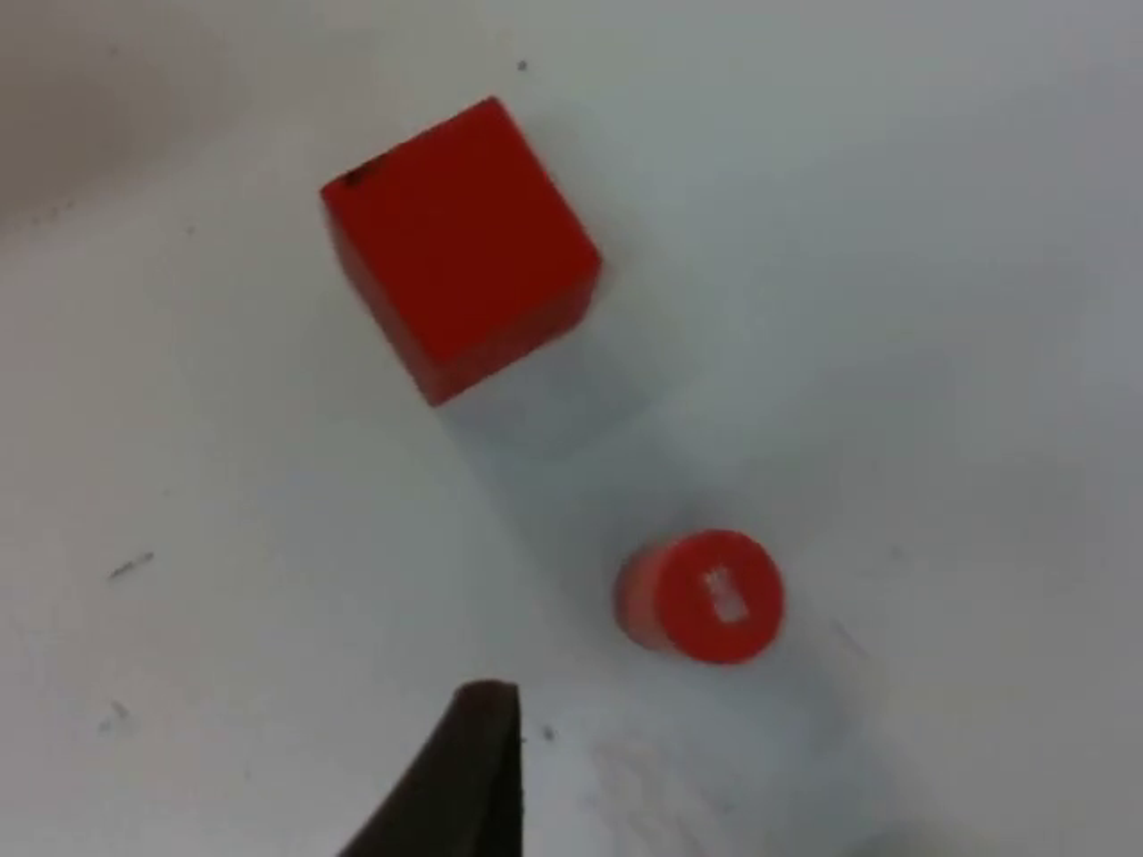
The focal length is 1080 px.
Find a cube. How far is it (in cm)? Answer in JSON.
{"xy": [459, 247], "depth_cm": 24.4}
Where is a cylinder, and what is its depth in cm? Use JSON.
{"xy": [702, 595], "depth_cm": 22.9}
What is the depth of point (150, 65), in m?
0.29
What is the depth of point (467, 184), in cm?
24.7
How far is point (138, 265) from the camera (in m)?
0.28
